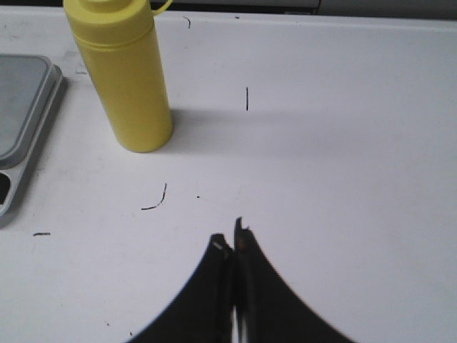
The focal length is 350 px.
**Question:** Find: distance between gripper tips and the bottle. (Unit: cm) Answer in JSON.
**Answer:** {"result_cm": 20.0}

